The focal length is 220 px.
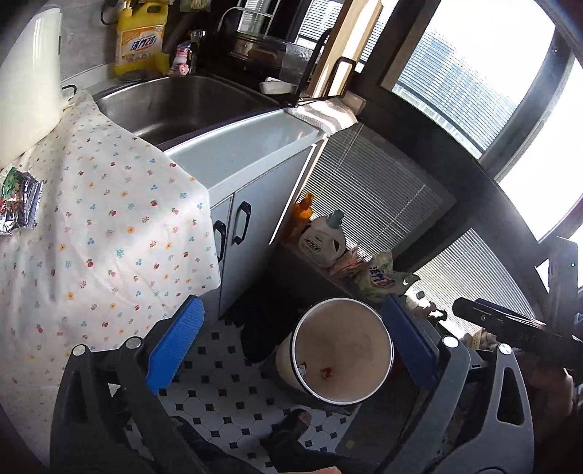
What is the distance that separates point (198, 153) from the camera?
26.0 cm

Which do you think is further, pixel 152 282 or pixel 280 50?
pixel 280 50

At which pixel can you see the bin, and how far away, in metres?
(342, 328), 0.553 metres

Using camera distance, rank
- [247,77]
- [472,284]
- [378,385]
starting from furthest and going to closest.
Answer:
1. [472,284]
2. [247,77]
3. [378,385]

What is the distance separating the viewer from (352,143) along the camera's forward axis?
644 millimetres

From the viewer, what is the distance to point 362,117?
556 millimetres

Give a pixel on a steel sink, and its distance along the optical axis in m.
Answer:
[182,106], 0.479 m

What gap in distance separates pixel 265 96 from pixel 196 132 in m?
0.227

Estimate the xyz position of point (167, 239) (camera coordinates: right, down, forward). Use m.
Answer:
(-0.124, 0.005, 0.202)

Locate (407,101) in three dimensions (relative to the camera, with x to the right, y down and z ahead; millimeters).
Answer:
(324, -365, 481)

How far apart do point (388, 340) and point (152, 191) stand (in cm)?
52.3

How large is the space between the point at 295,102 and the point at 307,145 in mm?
103

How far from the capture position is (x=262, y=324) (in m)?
1.047

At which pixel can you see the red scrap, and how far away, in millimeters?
(327, 372), 565 millimeters

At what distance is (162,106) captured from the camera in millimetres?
453

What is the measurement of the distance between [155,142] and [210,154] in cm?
33.9

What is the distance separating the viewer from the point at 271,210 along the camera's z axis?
0.545 meters

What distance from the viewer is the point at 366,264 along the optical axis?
0.791 m

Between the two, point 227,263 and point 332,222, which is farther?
point 332,222

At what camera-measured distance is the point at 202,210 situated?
9.12 inches
